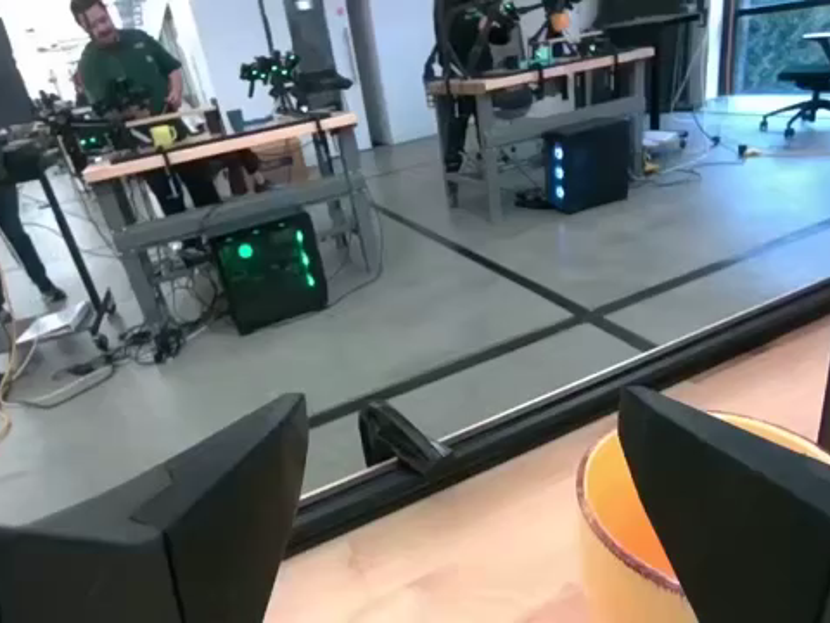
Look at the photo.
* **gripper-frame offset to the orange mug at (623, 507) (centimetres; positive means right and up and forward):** (7.0, -8.3, 7.6)
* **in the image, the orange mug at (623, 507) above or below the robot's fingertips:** below
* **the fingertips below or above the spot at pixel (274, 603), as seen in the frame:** above
